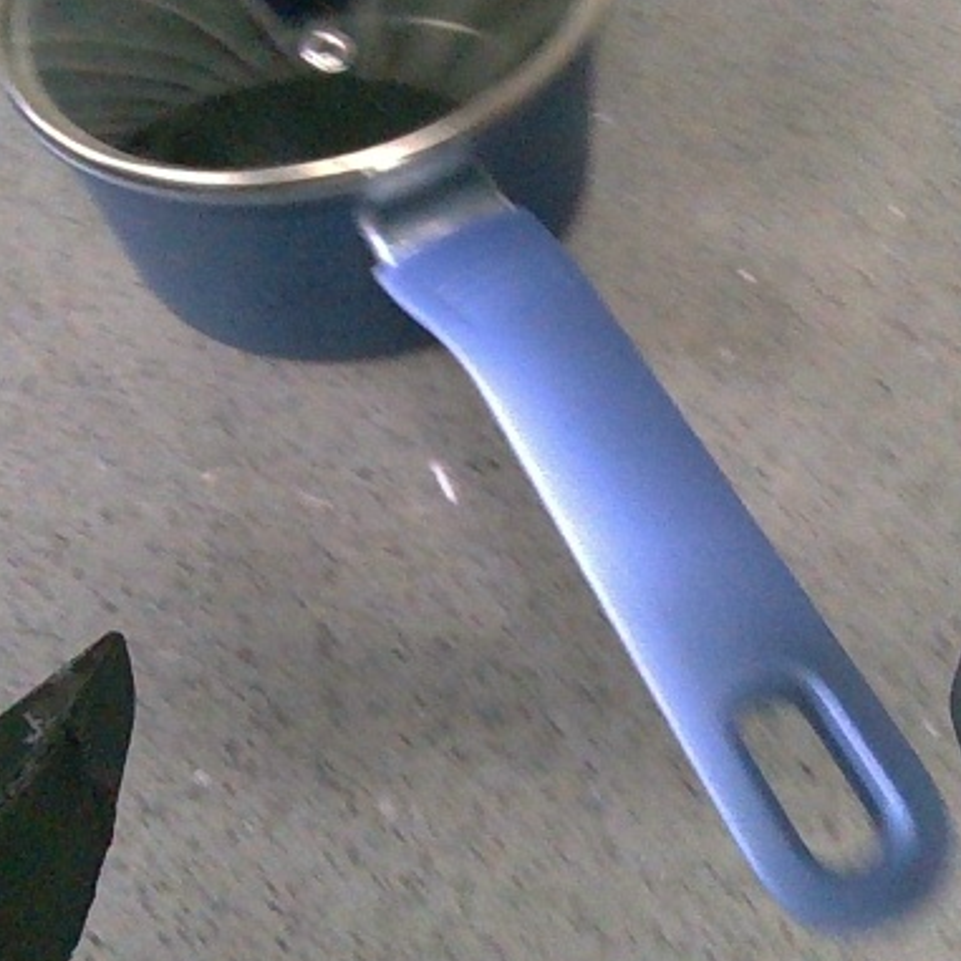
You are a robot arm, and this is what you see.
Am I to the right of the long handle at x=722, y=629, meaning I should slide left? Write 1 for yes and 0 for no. 0
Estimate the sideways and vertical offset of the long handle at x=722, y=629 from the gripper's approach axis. Right: 1.5 inches, down: 1.4 inches.
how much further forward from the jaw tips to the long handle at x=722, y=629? 1.9 inches.
